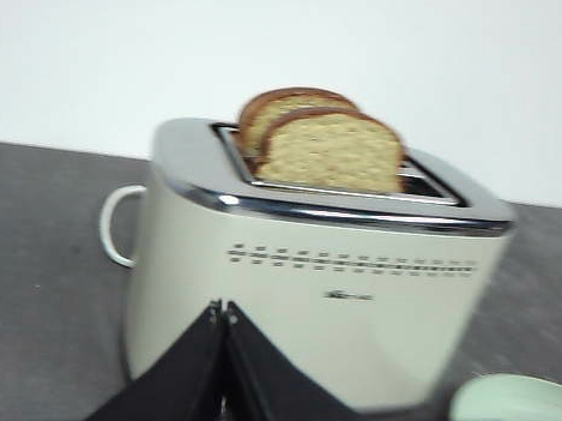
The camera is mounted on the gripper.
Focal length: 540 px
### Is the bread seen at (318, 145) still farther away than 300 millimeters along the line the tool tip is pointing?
No.

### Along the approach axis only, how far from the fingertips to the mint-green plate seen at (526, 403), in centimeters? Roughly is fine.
Around 25 centimeters.

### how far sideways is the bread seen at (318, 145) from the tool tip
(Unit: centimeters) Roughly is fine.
Right: 6 centimeters.

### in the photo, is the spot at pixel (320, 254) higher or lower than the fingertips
Higher.

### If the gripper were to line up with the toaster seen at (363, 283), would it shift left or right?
Right.

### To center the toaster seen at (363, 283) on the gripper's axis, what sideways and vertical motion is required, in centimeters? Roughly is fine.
Right: 9 centimeters, down: 9 centimeters.

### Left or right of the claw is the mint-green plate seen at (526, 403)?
Right.

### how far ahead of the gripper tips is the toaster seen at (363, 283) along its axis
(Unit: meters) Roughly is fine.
Around 0.19 meters.

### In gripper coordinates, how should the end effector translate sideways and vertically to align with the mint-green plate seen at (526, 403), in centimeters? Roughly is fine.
Right: 25 centimeters, down: 24 centimeters.

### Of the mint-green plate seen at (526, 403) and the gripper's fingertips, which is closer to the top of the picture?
The gripper's fingertips.

